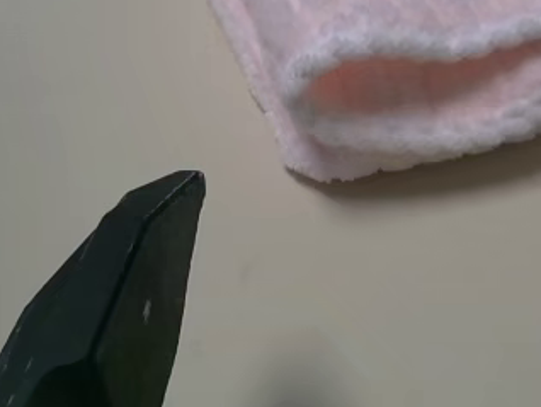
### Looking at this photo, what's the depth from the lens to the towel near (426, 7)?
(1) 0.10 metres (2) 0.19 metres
2

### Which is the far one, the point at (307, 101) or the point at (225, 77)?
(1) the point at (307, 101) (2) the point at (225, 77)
2

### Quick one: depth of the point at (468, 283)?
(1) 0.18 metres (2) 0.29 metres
1

